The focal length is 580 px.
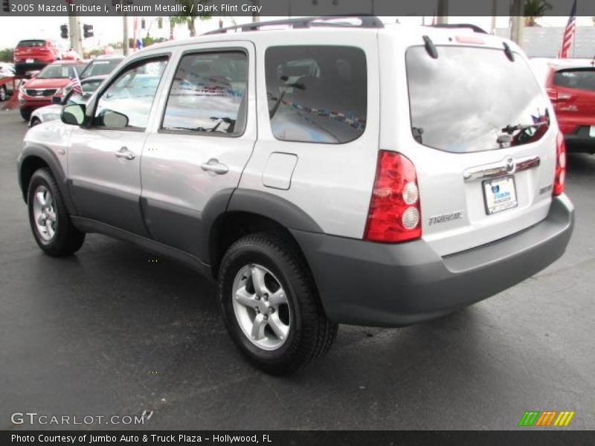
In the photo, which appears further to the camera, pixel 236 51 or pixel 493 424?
pixel 236 51

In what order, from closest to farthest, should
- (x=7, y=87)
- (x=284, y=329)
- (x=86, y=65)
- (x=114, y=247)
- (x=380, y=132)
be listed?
(x=380, y=132) → (x=284, y=329) → (x=114, y=247) → (x=86, y=65) → (x=7, y=87)

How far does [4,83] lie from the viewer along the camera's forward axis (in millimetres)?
23703

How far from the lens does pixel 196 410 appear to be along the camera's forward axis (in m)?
2.81

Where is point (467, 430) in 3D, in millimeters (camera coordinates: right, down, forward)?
(788, 964, 2672)

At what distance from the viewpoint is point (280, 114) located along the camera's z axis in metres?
2.99

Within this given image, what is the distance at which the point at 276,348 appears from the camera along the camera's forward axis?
3074mm

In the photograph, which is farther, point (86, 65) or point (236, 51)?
point (86, 65)

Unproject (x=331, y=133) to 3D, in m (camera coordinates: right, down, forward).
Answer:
(0.16, -0.43, 2.75)

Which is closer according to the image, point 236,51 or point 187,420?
point 187,420

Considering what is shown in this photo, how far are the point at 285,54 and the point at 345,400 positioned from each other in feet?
5.91

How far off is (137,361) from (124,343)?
260 millimetres

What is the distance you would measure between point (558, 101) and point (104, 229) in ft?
21.6

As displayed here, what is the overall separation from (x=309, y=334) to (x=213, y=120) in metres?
1.37

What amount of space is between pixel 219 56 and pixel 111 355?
6.05 feet

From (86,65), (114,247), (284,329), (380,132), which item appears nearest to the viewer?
(380,132)

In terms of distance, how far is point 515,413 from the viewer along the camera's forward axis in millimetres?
2799

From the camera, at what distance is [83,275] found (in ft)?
15.1

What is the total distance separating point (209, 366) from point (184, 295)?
1.12 metres

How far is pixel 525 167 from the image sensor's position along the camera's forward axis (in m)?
3.09

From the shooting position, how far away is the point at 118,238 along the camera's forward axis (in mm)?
4238

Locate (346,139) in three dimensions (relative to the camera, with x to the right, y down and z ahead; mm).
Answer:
(227, -390, 2686)

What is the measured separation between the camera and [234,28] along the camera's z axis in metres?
3.50
